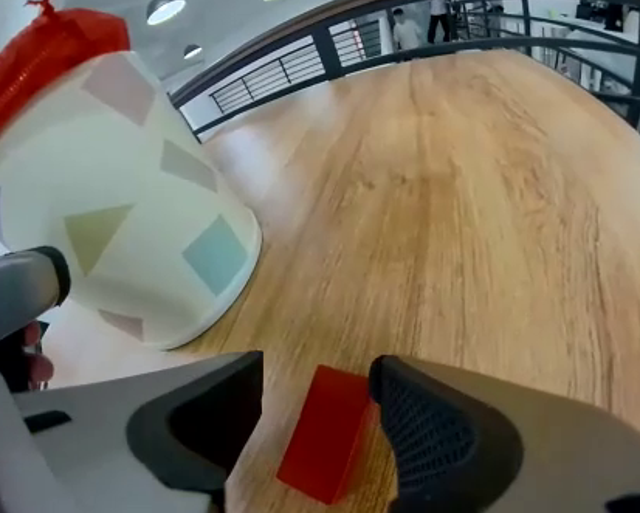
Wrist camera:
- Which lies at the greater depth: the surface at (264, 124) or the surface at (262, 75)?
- The surface at (262, 75).
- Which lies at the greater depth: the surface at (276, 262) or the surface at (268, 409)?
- The surface at (276, 262).
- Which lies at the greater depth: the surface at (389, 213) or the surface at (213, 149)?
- The surface at (213, 149).
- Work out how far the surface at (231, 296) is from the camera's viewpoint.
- 18.6 centimeters.
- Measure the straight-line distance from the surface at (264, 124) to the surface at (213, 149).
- 16.8 centimeters.
